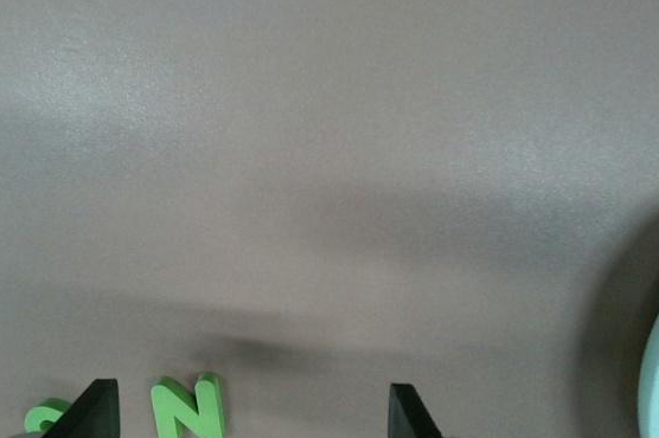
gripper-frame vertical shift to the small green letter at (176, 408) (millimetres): 22 down
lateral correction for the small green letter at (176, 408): left
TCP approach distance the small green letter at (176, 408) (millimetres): 41
